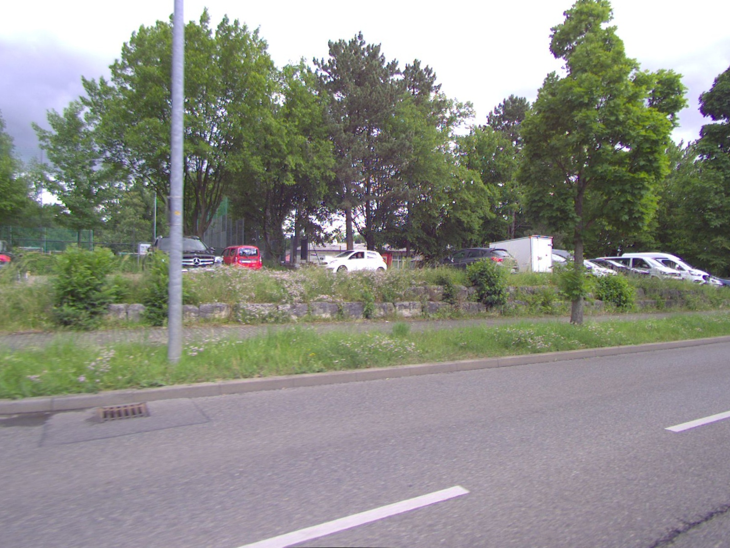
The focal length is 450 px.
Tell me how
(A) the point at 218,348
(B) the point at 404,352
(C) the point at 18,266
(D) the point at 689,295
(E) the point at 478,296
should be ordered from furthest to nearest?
(D) the point at 689,295
(E) the point at 478,296
(C) the point at 18,266
(B) the point at 404,352
(A) the point at 218,348

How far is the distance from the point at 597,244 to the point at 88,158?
42776 mm

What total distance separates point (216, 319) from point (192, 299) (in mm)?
811

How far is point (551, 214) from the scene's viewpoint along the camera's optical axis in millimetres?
10997

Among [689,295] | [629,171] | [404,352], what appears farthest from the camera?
[689,295]

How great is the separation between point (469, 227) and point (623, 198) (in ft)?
82.2

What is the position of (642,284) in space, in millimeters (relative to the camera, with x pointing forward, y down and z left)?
(21979, 477, -13128)

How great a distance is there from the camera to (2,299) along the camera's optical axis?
860 centimetres

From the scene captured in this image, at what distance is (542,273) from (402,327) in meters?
11.1

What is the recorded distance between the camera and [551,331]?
10.3 metres

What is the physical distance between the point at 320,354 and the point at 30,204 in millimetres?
26714

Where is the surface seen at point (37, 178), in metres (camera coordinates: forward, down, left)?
(23.54, -4.96, 17.76)

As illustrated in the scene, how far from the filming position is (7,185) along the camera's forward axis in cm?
2115

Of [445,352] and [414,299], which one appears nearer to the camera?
[445,352]

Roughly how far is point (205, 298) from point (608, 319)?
35.3 feet

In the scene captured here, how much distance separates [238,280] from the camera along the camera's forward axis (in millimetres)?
11384

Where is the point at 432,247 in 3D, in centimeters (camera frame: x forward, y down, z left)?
(3680, -203, -545)

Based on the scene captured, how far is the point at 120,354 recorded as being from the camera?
6.26 metres

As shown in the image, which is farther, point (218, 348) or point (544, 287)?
point (544, 287)

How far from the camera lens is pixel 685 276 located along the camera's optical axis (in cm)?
2617

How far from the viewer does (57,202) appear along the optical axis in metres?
23.8

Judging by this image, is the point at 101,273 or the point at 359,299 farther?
the point at 359,299

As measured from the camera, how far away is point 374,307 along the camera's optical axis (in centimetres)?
1293
